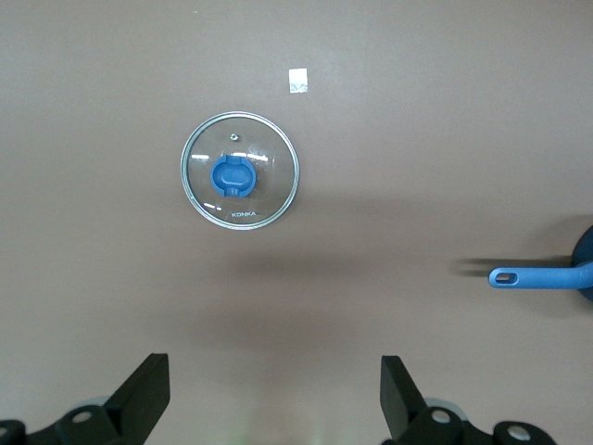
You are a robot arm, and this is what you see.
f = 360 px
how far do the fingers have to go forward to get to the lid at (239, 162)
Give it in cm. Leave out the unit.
33.5
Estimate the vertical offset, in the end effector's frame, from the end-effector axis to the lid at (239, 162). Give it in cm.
12.0 up
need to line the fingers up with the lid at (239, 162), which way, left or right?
left
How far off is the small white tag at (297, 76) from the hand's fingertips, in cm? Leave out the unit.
42.5
